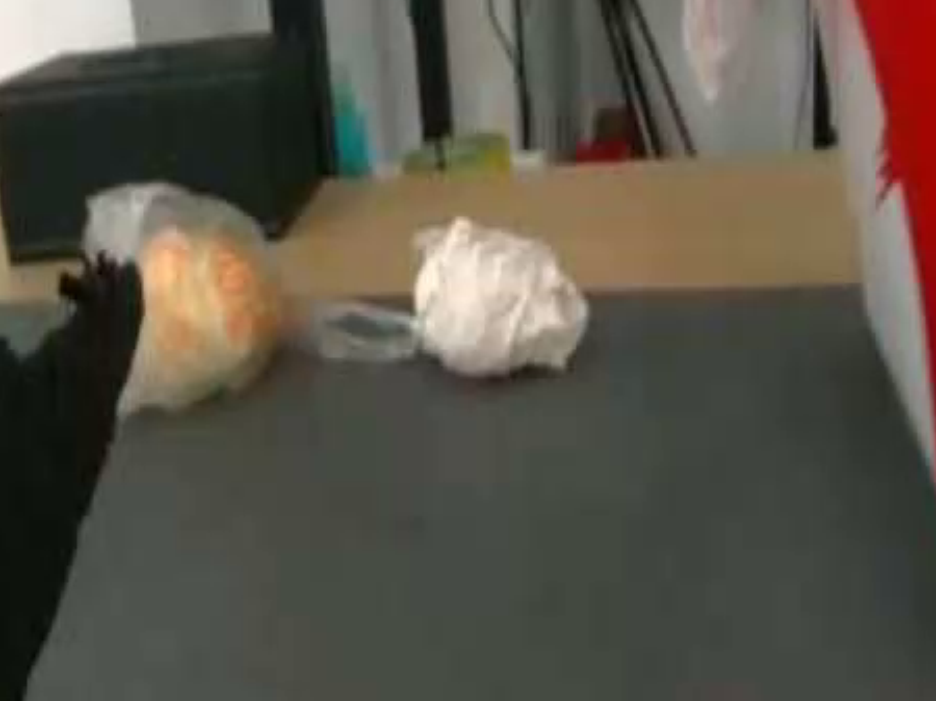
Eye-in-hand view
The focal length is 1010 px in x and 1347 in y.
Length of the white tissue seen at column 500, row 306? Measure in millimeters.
About 80 mm
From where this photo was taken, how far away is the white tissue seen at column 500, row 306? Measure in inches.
About 18.6 in
